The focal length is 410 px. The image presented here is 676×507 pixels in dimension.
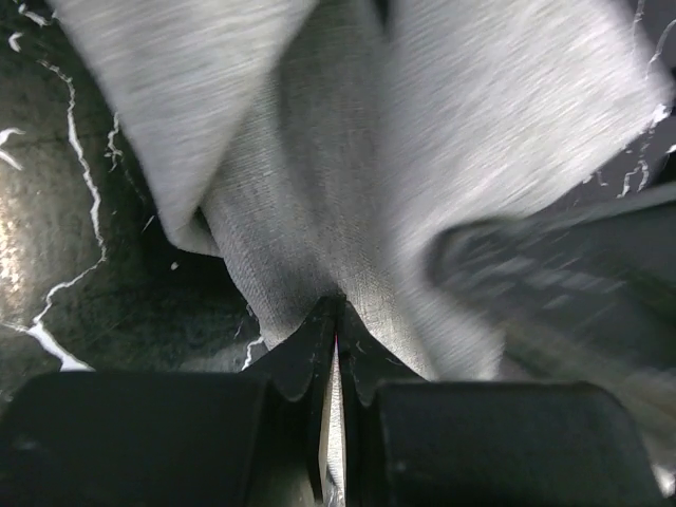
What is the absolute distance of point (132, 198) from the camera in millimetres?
114

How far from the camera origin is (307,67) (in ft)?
0.408

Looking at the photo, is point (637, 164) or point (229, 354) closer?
point (229, 354)

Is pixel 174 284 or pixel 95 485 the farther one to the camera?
pixel 174 284

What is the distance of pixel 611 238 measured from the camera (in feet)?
0.281

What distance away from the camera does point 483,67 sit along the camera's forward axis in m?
0.152

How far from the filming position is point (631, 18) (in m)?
0.178

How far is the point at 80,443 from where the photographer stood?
0.030 meters

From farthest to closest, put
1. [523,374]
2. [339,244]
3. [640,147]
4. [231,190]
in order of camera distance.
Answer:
[640,147] > [339,244] > [231,190] > [523,374]

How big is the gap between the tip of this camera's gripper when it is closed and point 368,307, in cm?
1.3

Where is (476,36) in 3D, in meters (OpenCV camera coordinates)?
(0.049, -0.079, 0.145)

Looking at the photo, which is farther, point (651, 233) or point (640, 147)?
point (640, 147)

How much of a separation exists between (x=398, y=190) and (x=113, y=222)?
0.092 meters

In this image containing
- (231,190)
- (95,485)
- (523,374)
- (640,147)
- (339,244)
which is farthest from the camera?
(640,147)

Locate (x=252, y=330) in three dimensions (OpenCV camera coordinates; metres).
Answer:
(-0.030, 0.025, 0.144)

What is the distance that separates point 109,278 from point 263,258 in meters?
0.045

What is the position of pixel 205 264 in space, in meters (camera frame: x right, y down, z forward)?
(-0.042, 0.002, 0.129)

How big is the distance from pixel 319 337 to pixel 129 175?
68 millimetres

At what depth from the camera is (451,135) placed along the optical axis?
6.13 inches

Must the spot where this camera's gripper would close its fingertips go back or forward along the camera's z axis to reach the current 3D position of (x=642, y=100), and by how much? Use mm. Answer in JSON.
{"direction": "forward", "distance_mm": 47}

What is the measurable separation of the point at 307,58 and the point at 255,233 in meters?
0.055

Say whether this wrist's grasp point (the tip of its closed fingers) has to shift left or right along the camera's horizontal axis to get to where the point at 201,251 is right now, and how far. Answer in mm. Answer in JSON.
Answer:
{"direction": "left", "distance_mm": 40}

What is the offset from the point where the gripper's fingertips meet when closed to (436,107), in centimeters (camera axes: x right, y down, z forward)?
(3.7, -7.4, 0.0)

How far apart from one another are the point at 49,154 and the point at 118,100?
0.072ft

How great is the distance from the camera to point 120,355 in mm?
126

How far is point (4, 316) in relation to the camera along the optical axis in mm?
109
